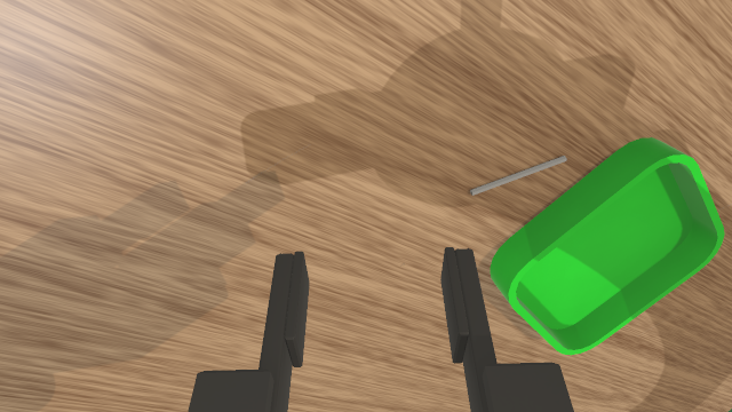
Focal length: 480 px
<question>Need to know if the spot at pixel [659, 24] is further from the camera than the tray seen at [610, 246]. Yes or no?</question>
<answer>No.</answer>
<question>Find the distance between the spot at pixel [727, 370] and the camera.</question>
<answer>39.2 cm.</answer>
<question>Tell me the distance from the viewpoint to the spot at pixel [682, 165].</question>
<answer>23.2 cm.</answer>
